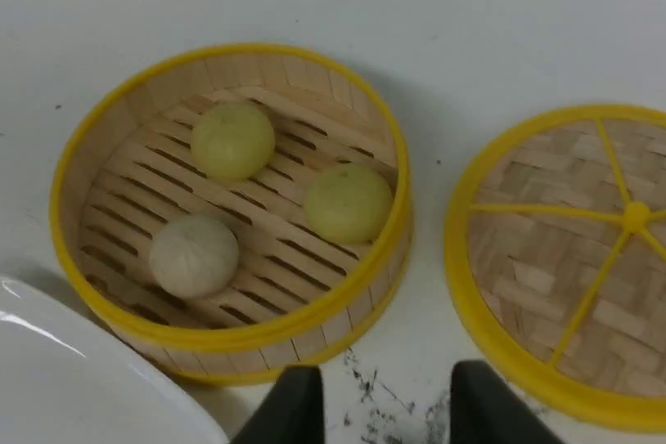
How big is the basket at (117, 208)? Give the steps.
True span ≈ 21.5 cm
Edges: (51, 229), (409, 200)
Span in the image = √((409 - 51)² + (229 - 200)²) = 359 px
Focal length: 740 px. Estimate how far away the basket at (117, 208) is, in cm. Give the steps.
Distance = focal length · true span / span in the image = 740 · 21.5 / 359 = 44.3 cm
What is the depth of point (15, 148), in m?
0.569
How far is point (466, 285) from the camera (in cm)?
44.8
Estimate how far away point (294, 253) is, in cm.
46.1
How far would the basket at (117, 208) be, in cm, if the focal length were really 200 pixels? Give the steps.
Distance = focal length · true span / span in the image = 200 · 21.5 / 359 = 12.0 cm
